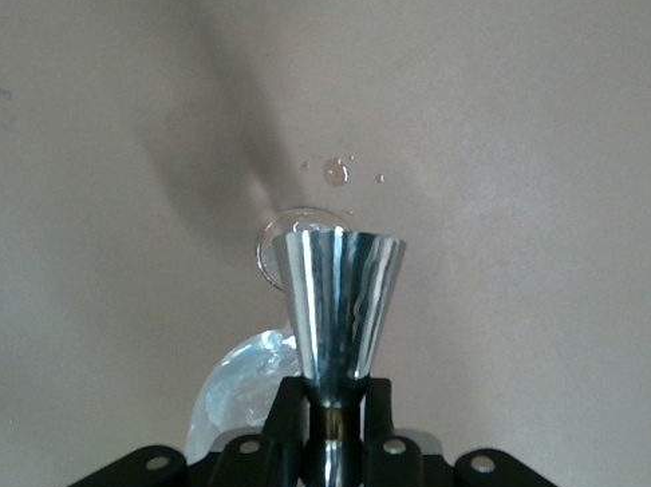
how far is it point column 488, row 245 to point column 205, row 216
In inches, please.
7.4 inches

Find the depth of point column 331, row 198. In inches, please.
13.0 inches

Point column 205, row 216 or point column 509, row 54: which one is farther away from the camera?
point column 205, row 216

